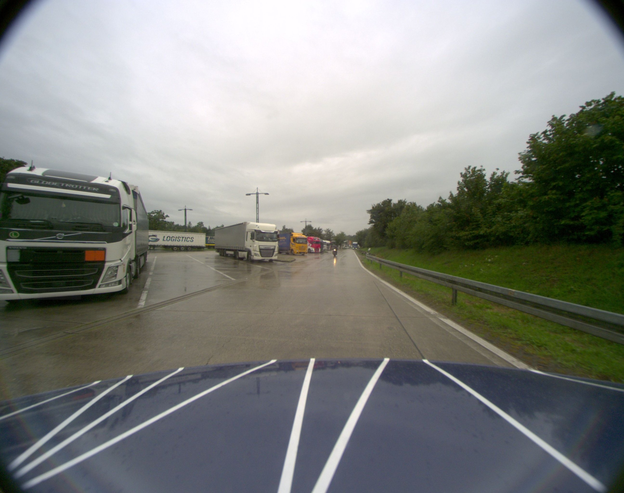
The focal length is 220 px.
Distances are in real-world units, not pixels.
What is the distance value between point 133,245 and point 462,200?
15.0 m

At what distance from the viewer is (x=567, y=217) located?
22.8 feet

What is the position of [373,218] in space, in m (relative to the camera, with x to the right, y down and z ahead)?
(10.70, -5.31, 38.87)

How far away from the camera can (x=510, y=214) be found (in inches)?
388

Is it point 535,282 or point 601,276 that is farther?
point 535,282

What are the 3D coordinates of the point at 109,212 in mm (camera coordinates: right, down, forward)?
(-6026, -1090, 6489)

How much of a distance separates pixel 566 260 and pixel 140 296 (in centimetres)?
1371

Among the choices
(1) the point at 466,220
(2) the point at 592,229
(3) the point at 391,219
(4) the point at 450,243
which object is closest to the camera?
(2) the point at 592,229

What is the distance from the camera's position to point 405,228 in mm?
22499

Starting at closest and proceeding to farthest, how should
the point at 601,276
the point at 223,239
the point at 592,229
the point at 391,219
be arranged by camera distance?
the point at 601,276 → the point at 592,229 → the point at 223,239 → the point at 391,219

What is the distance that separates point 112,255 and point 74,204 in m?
1.66

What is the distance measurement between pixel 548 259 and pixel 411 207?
2414 cm

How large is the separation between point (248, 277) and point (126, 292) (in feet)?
18.0

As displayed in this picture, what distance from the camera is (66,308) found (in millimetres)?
5971

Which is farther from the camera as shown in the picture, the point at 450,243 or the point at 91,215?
the point at 450,243

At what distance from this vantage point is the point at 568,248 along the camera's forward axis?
23.3 feet

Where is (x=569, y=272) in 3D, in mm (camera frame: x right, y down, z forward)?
(7049, 657, 6017)

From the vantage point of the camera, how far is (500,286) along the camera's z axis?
24.0 ft

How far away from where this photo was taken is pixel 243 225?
23017 millimetres

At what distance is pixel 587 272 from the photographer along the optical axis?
569 centimetres

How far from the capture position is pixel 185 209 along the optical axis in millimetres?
50919

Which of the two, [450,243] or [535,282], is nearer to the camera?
[535,282]

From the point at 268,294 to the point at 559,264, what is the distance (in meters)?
9.15
